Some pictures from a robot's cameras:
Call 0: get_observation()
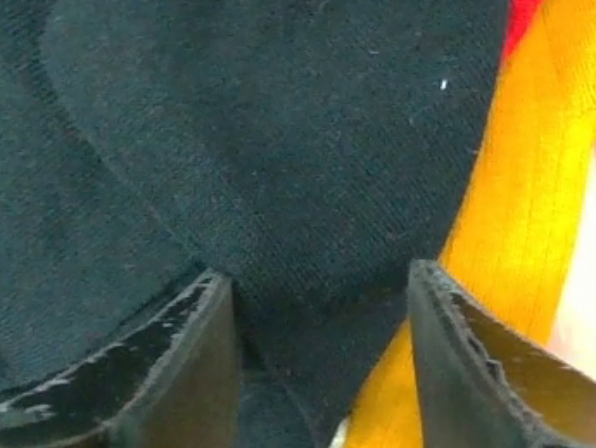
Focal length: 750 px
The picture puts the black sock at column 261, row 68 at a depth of 14.0 cm.
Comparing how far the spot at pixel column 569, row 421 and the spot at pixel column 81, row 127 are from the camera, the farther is the spot at pixel column 81, row 127.
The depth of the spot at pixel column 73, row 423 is 7.4 cm.
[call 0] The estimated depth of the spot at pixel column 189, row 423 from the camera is 9.2 cm.
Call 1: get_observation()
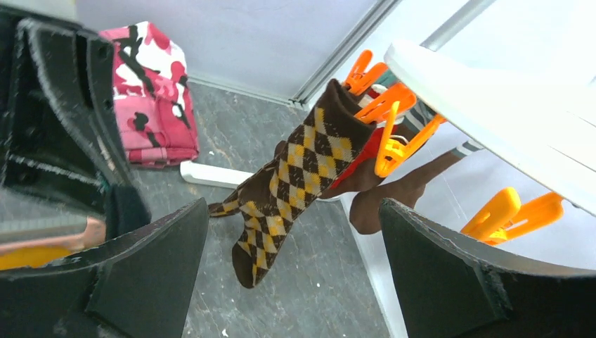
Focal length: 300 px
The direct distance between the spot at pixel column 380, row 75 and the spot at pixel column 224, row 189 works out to 37.4 cm.
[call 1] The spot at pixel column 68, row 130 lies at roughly 16.8 cm from the camera.
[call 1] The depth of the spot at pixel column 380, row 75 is 28.3 cm.
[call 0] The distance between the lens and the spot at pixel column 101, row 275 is 14.7 cm.
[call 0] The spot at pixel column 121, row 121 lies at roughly 13.7 cm from the camera.
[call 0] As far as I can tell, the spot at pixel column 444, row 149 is 14.4 cm from the camera.
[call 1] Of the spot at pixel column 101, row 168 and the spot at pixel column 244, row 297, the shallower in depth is the spot at pixel column 101, row 168.
